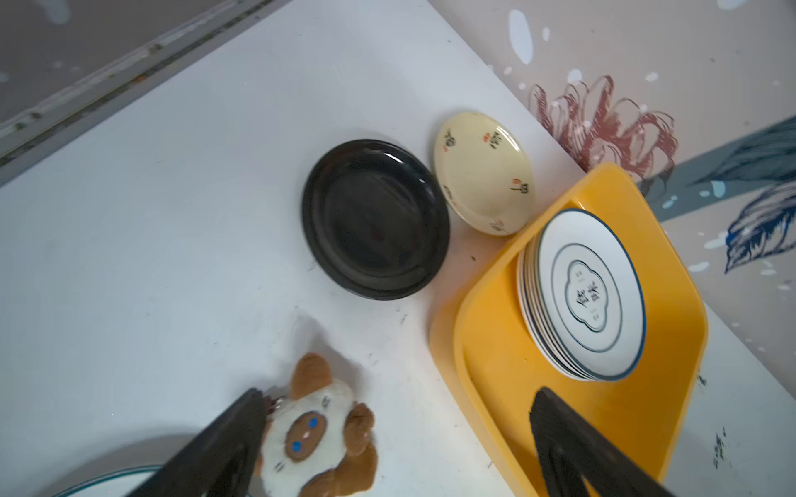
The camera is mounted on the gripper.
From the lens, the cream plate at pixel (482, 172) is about 35.6 cm away.
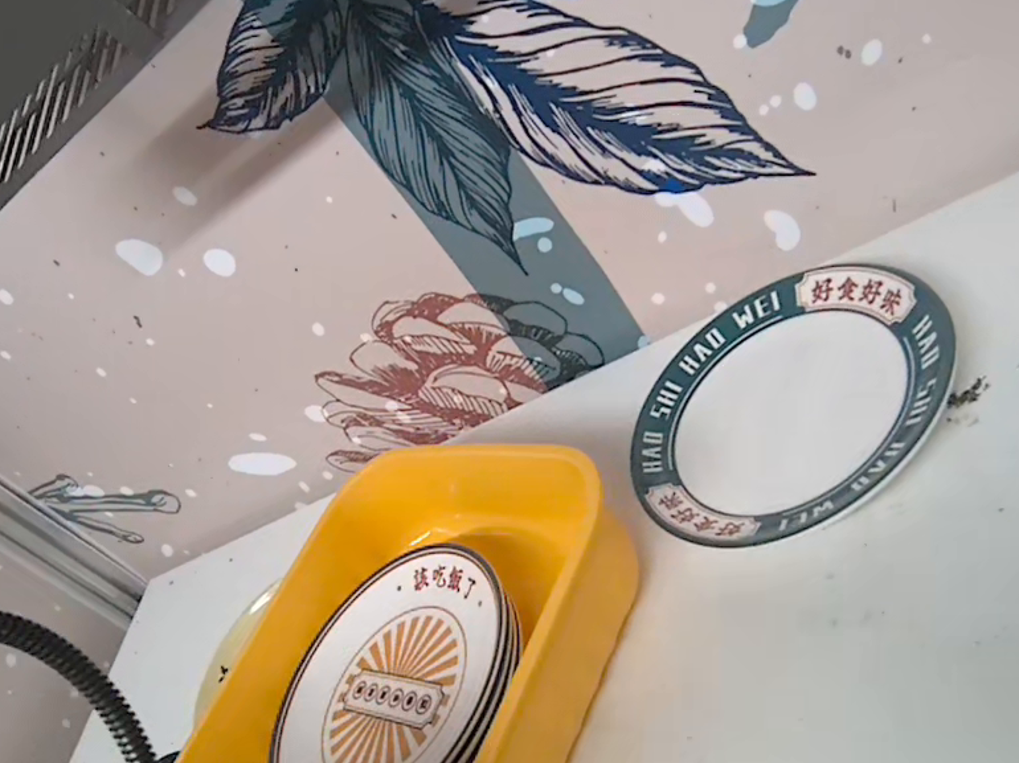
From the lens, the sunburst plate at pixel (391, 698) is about 52.2 cm away.
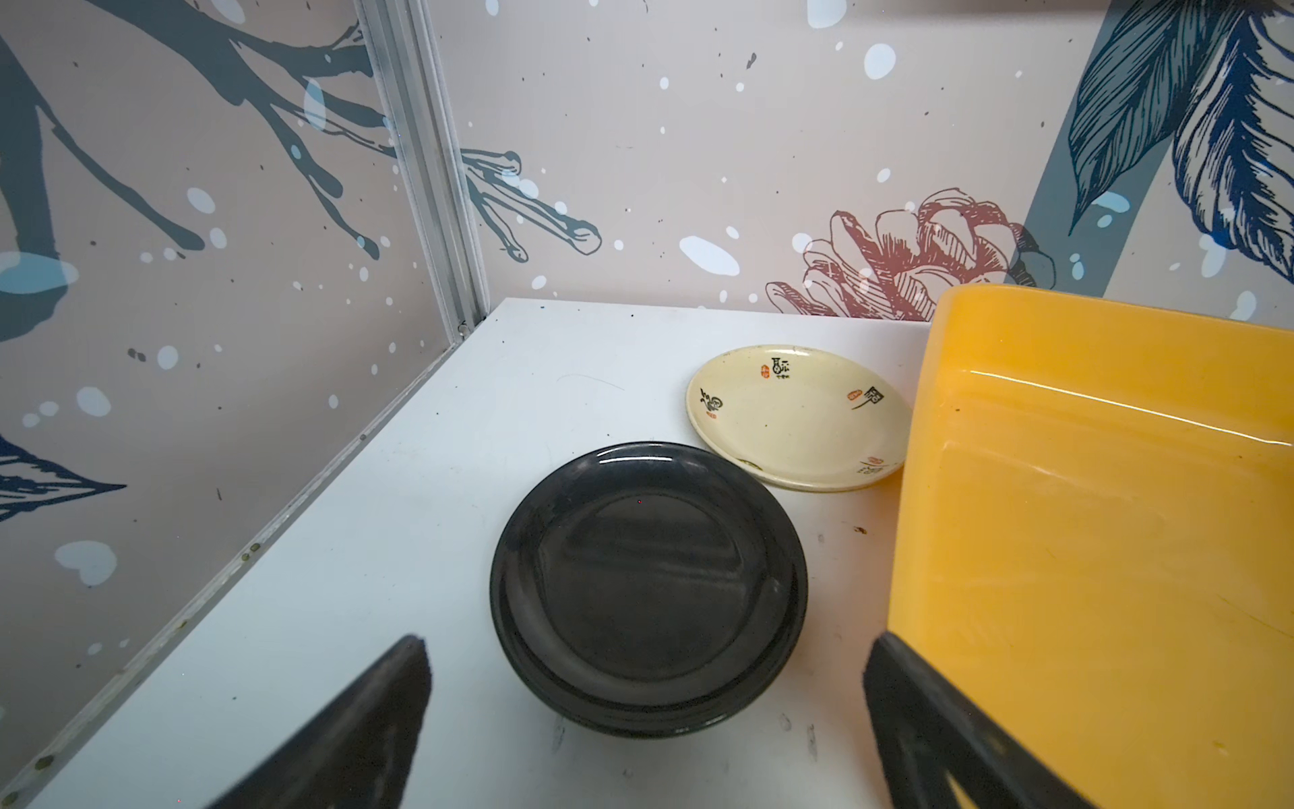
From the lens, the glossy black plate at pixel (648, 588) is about 22.4 cm away.
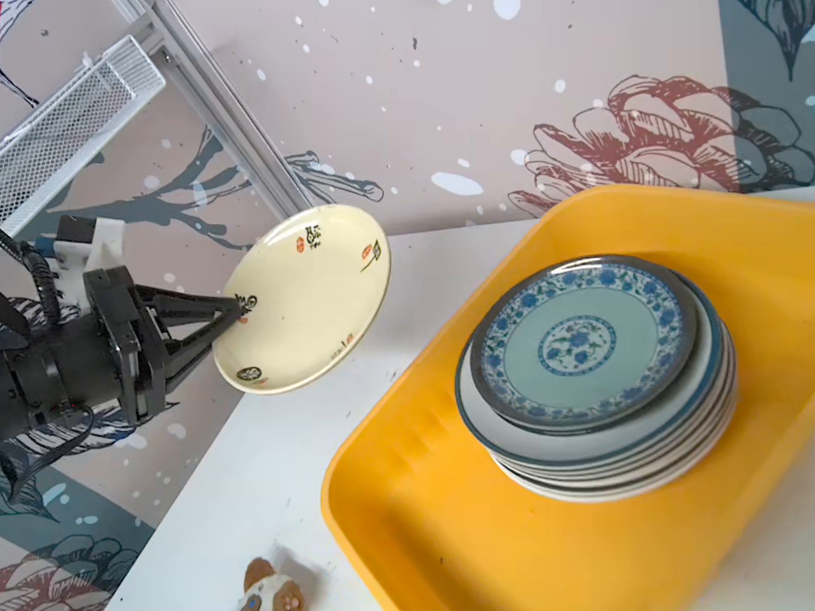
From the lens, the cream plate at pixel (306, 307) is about 39.8 cm away.
